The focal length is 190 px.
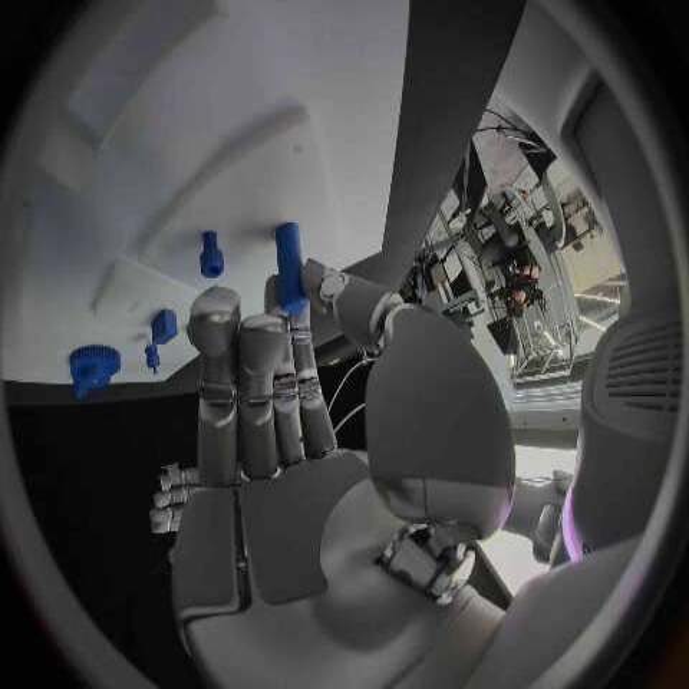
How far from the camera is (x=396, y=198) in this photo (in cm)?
14.4

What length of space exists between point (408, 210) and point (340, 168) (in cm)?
9.7

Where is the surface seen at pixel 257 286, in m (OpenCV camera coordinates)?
(-0.077, -0.042, 0.168)

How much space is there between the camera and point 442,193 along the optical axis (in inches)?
5.98

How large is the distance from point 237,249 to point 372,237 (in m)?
0.13

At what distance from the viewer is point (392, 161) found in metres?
0.10

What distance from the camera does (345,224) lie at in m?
0.15

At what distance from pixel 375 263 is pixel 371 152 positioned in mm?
156

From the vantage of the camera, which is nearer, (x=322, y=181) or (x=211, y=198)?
(x=211, y=198)

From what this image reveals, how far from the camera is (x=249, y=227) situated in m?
0.10

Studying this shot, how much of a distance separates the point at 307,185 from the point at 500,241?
101.25 inches

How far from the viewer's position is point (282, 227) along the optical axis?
111mm

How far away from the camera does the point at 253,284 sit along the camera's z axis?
162 mm

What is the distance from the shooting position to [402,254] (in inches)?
10.02

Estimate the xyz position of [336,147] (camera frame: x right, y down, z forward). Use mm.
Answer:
(-2, -84, 83)

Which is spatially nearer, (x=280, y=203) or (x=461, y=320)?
(x=280, y=203)

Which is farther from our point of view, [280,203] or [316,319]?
[316,319]

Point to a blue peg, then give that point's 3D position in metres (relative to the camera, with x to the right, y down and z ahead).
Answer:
[290,267], at (-0.029, -0.036, 0.109)
